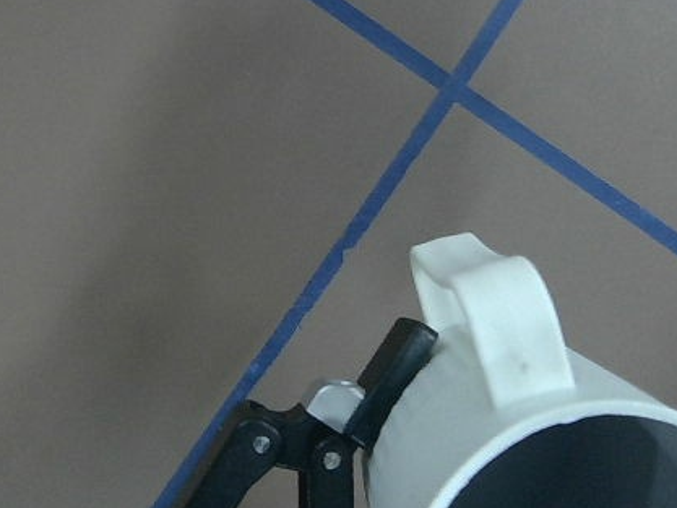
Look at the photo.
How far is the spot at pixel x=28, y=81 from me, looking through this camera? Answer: Depth: 15.2 inches.
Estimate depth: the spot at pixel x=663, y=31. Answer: Looks like 15.4 inches.
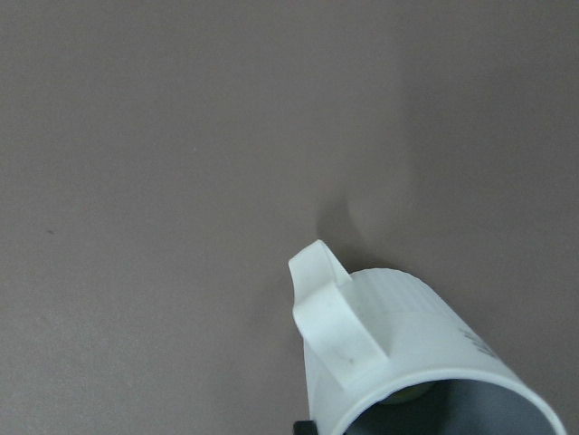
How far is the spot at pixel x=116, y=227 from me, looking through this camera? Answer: Depth: 8.4 inches.
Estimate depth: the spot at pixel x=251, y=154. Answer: Looks like 8.1 inches.
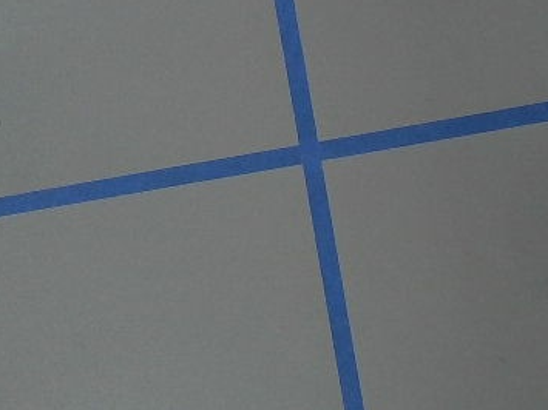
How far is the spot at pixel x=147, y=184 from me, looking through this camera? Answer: Depth: 14.9 inches.
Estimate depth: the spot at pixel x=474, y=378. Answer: Looks like 14.2 inches.
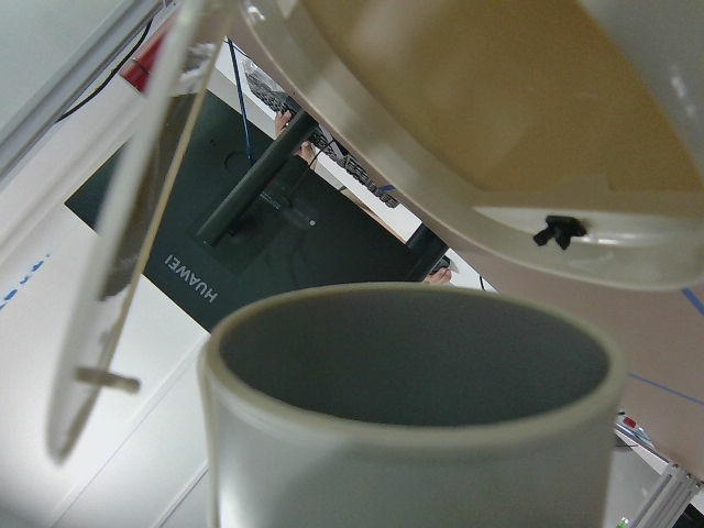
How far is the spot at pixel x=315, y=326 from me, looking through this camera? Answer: Depth: 5.6 inches.
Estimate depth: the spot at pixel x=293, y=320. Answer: Looks like 5.5 inches.
